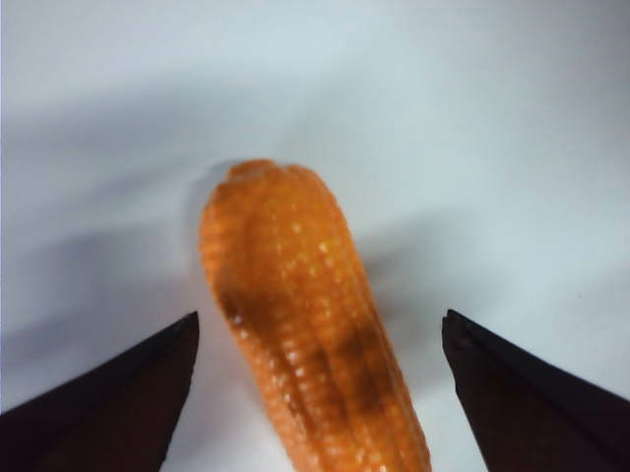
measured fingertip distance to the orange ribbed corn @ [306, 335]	8 mm.
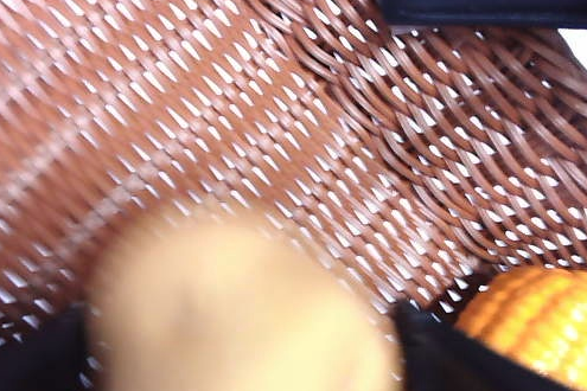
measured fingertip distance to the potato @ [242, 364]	24 mm.
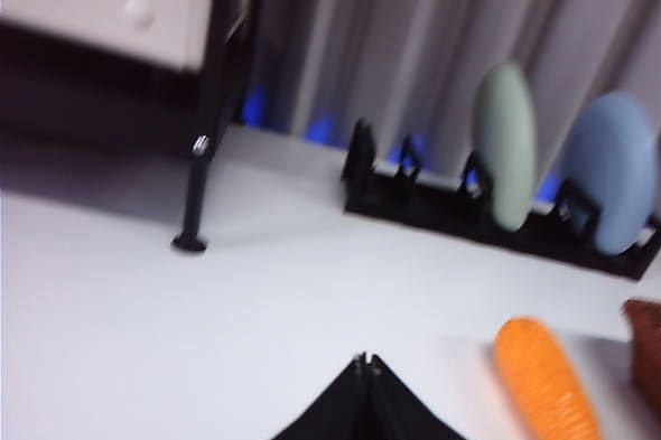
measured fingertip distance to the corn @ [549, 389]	253 mm.
